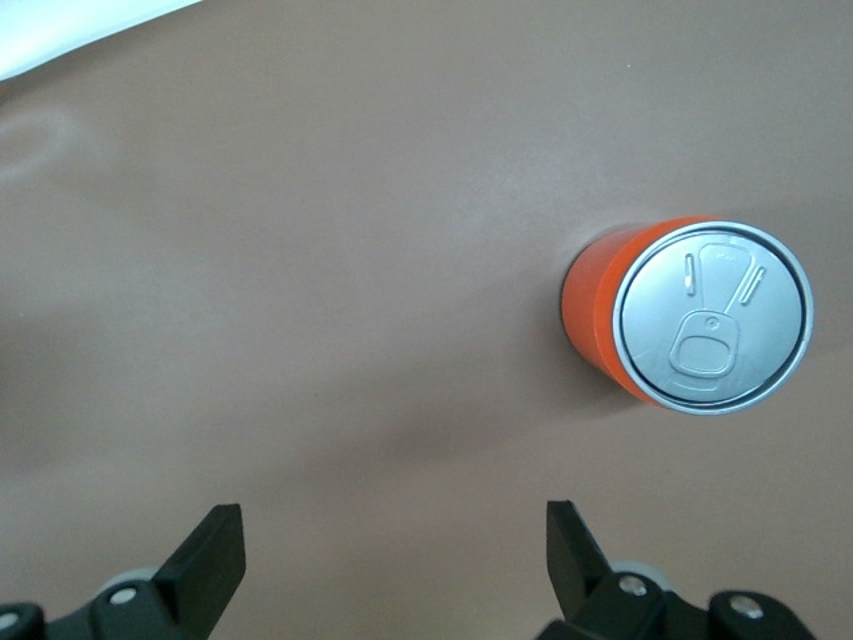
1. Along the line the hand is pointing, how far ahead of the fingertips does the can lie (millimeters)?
roughly 274 millimetres
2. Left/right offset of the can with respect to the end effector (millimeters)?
right by 234 millimetres
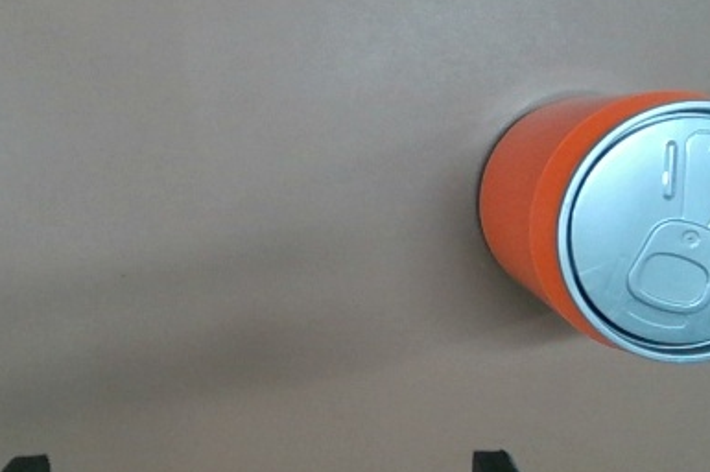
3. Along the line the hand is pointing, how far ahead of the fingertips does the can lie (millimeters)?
roughly 280 millimetres
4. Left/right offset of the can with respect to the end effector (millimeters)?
right by 231 millimetres
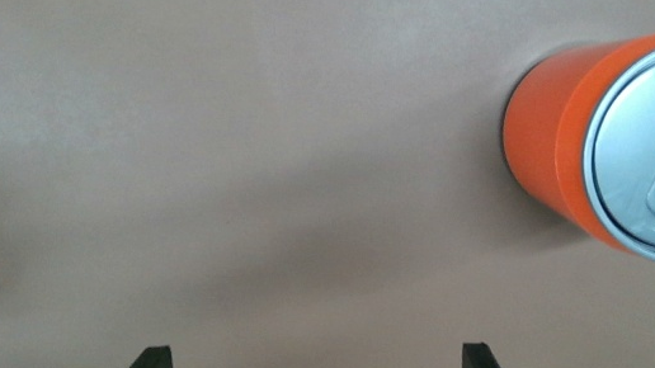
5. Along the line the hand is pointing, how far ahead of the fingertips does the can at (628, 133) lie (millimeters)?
roughly 192 millimetres
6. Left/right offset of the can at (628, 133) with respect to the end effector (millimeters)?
right by 212 millimetres
